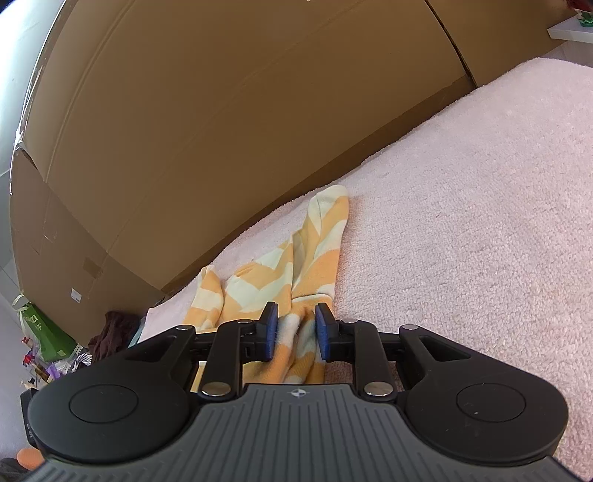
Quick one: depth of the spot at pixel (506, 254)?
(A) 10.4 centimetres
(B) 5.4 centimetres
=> (A)
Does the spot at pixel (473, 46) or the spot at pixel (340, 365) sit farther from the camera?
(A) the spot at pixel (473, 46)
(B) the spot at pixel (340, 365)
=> (A)
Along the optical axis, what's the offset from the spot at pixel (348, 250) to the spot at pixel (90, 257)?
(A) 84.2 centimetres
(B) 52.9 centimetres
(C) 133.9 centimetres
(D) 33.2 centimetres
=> (D)
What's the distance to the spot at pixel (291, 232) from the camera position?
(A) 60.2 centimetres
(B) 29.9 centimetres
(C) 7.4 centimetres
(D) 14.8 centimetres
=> (B)
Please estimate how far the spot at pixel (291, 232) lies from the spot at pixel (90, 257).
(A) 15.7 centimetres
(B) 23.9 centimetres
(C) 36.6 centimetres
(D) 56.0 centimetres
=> (D)
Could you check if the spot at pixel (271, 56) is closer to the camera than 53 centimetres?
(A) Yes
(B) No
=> (A)
